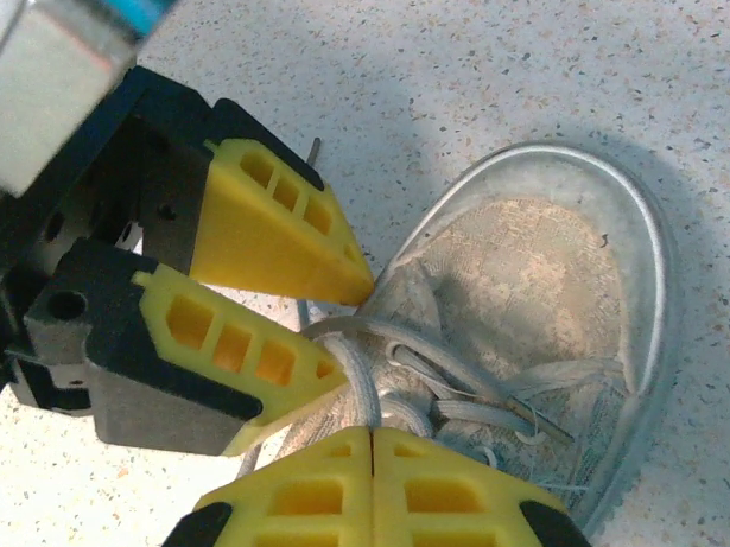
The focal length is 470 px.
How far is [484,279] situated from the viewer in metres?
0.148

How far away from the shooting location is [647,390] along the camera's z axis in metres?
0.120

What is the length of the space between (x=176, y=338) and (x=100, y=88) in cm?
5.5

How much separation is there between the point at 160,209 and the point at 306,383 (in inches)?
2.60

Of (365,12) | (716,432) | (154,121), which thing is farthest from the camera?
(365,12)

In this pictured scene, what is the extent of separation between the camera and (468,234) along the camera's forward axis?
14.6 centimetres

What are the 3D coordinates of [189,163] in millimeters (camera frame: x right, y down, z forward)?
(-45, -28, 118)

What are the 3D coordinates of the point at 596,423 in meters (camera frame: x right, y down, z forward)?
(0.060, 0.039, 0.119)

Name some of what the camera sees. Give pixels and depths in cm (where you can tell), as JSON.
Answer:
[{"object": "shoe", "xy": [544, 275], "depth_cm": 13.7}, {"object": "lace", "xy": [360, 388]}]

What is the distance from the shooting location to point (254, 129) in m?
0.136

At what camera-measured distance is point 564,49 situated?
0.705 feet

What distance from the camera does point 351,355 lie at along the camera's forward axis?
11.6 cm

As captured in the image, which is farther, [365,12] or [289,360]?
[365,12]

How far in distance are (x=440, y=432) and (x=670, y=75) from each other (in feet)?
0.588

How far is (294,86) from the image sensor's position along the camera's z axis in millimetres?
267

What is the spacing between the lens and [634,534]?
142 millimetres

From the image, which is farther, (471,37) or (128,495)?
(471,37)

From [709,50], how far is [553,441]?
0.180 meters
